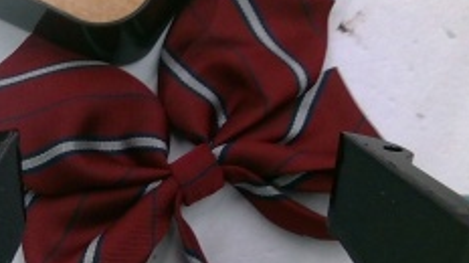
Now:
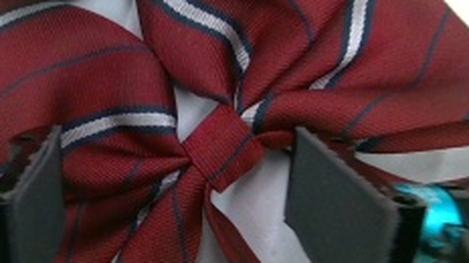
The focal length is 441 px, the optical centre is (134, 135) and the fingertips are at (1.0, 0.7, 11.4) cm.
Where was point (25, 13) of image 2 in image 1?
[82, 64]
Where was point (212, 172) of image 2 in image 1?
[185, 183]
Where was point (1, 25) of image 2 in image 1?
[63, 67]
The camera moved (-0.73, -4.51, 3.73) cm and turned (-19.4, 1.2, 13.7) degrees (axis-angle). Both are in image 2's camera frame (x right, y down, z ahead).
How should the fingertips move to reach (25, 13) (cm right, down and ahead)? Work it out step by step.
In image 1: (82, 64)
Lens distortion: small
Corrected for the turn = (82, 64) rotated by (19.4, -1.2, -13.7) degrees = (29, -85)
Parallax in y = -85 - 13 = -98 px
Pixels from centre = -85 - 135 = -220 px
Depth = (focal length * move down - pixels from centre * move ahead) / parallax = (441 * (-4.51) - (-220) * 3.73) / (-98) = (-1988.91 - (-820.6)) / (-98) = -1168.31 / (-98) = 11.9 cm
Right of the camera = (x - centre x) * depth / focal length = (25 - 134) * 11.9 / 441 = -2.9 cm
Down from the camera = (y - centre y) * depth / focal length = (13 - 135) * 11.9 / 441 = -3.3 cm
From the fingertips = (right, down, depth) - fingertips = (-2.9, -3.3, 11.9) - (1.0, 0.7, 11.4) = (-3.9, -4.0, 0.5) cm
Between the fingers? no
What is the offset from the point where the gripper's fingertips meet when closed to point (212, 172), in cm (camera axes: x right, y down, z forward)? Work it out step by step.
In image 1: (185, 183)
Lens distortion: small
Corrected for the turn = (185, 183) rotated by (19.4, -1.2, -13.7) degrees = (169, 20)
Parallax in y = 20 - 172 = -152 px
Pixels from centre = 20 - 135 = -115 px
Depth = (focal length * move down - pixels from centre * move ahead) / parallax = (441 * (-4.51) - (-115) * 3.73) / (-152) = (-1988.91 - (-428.95)) / (-152) = -1559.96 / (-152) = 10.3 cm
Right of the camera = (x - centre x) * depth / focal length = (212 - 134) * 10.3 / 441 = 1.8 cm
Down from the camera = (y - centre y) * depth / focal length = (172 - 135) * 10.3 / 441 = 0.9 cm
From the fingertips = (right, down, depth) - fingertips = (1.8, 0.9, 10.3) - (1.0, 0.7, 11.4) = (0.8, 0.2, -1.1) cm
Between the fingers? yes
